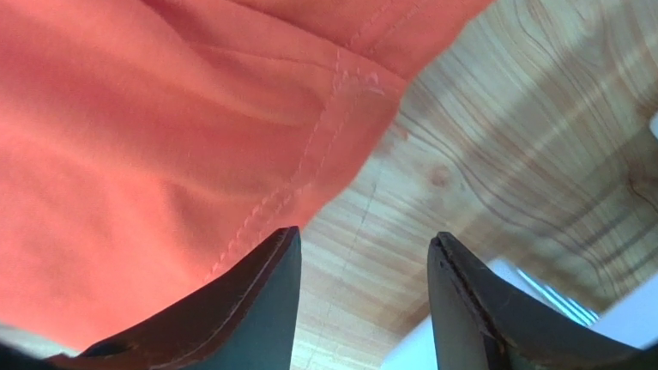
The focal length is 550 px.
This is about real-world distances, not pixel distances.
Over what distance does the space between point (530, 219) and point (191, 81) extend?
0.150 m

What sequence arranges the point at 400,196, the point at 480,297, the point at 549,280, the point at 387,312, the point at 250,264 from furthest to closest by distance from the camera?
the point at 549,280
the point at 387,312
the point at 400,196
the point at 250,264
the point at 480,297

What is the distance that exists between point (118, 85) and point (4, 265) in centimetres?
6.5

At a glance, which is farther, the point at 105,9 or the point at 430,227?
the point at 430,227

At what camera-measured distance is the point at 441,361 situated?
0.119m

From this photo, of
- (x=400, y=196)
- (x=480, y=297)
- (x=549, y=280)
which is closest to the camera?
(x=480, y=297)

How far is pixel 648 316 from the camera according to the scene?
15.5cm

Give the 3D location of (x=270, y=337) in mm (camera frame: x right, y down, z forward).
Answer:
(-11, 29, 106)

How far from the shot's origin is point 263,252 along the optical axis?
122 millimetres

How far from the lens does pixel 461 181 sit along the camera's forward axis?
0.196 meters

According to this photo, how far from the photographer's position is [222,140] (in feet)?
0.482

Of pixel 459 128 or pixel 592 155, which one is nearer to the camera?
pixel 459 128

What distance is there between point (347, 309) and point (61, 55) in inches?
5.60

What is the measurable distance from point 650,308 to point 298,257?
10.3cm

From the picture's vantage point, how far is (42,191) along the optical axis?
0.476 ft

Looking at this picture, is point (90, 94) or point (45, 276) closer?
point (90, 94)

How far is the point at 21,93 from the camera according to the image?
0.124 metres

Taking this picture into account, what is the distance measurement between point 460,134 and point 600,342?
118mm

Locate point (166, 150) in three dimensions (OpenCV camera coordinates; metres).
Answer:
(-0.040, -0.009, 0.142)

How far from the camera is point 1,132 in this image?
0.131 meters

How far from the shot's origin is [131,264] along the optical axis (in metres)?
0.168

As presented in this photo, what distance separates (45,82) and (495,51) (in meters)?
0.121

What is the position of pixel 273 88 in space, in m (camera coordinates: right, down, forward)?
(-0.014, -0.025, 0.143)
